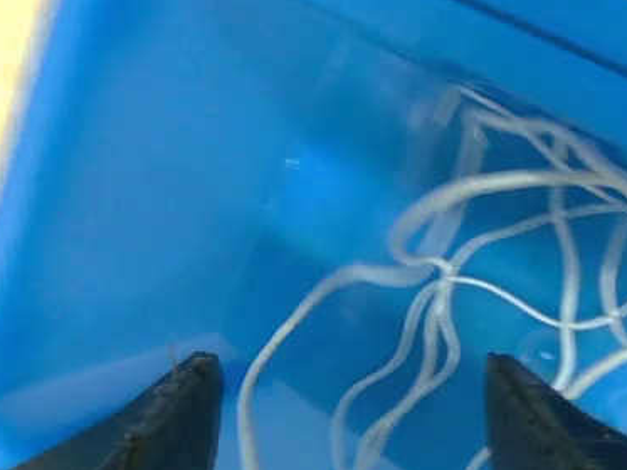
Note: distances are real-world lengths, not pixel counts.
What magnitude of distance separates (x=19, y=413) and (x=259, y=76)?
0.116 meters

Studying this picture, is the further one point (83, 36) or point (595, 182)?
point (595, 182)

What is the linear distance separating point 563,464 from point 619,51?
0.064 m

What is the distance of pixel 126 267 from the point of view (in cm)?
21.2

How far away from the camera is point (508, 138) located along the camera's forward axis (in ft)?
0.737

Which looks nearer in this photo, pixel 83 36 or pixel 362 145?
pixel 83 36

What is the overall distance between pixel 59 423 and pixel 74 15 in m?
0.107

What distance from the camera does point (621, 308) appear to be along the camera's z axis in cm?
21.0

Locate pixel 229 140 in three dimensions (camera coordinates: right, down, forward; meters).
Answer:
(-0.025, -0.028, 0.221)

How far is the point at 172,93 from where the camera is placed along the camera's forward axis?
0.631ft

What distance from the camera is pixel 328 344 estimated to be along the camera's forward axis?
26.0 cm

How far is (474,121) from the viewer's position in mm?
229

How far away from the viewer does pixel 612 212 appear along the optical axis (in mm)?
210

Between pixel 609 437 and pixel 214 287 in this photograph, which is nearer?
pixel 609 437

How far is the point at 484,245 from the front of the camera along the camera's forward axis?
23.1cm

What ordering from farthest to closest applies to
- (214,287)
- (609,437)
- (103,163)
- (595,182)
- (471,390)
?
1. (214,287)
2. (471,390)
3. (595,182)
4. (103,163)
5. (609,437)

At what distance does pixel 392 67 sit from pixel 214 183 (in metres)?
0.070

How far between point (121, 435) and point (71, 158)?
9.7 cm

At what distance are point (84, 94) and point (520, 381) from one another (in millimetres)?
117

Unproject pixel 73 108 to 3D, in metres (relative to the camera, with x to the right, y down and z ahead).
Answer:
(-0.055, -0.029, 0.171)

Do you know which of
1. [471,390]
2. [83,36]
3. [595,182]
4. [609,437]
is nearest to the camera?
[609,437]

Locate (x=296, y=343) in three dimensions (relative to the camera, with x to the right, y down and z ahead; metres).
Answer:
(-0.006, 0.040, 0.265)

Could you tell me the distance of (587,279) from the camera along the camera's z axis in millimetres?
215
